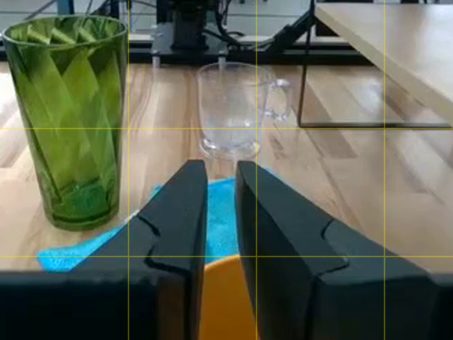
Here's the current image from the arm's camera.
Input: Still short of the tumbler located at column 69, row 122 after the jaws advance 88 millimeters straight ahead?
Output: Yep
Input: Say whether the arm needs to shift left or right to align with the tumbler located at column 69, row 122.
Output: Left
